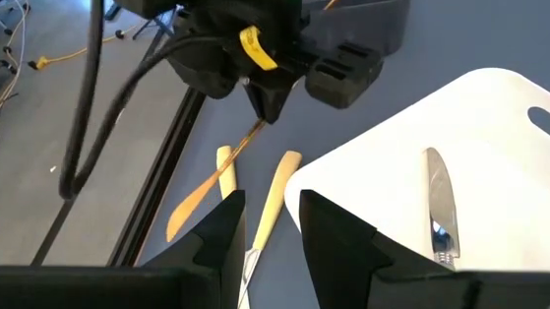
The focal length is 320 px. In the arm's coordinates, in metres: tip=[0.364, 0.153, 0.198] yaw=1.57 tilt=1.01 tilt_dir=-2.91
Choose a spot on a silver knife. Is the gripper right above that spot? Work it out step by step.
Silver knife: at (446, 240)
Going straight down, the gripper lands at: (339, 303)
Gap right in the image ≈ 0.089 m
Gap up in the image ≈ 0.036 m
Image right, in the arm's axes = (cos(yaw), sin(yaw)) = (cos(1.57), sin(1.57)) = (0.001, 1.000)
Image up, in the arm's axes = (-sin(yaw), cos(yaw)) = (-1.000, 0.001)
Move = gap right × image right + gap up × image up = 0.089 × (0.001, 1.000) + 0.036 × (-1.000, 0.001) = (-0.036, 0.089) m
Target = tip + move = (0.364, 0.153) + (-0.036, 0.089) = (0.328, 0.242) m
Length of the move = √((-0.036)² + 0.089²) = 0.096 m
Lined up (within 0.02 m)? 0.096 ≥ 0.02, so no
